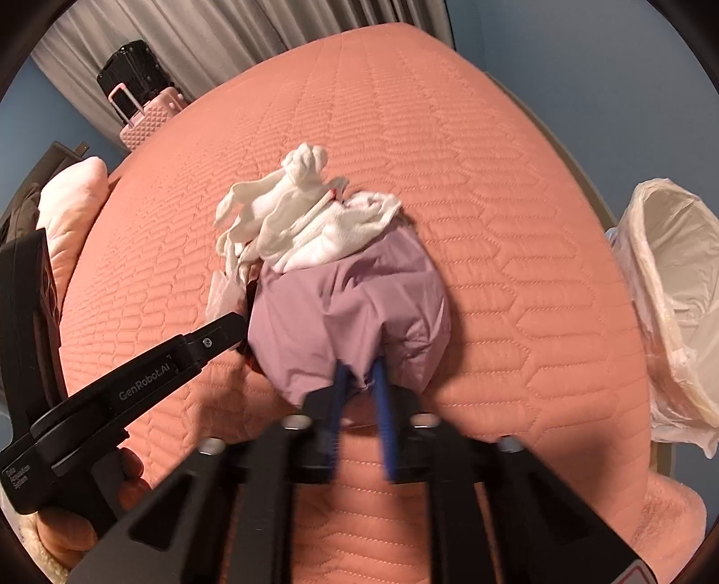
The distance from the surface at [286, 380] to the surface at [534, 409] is 13.8 cm.
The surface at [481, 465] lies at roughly 6.4 cm from the camera.
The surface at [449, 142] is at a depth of 23.0 cm.
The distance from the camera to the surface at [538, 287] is 15.5 cm.
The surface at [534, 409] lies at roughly 12.8 cm from the camera.
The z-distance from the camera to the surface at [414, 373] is 12.5 cm.
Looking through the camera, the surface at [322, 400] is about 9.1 cm away.
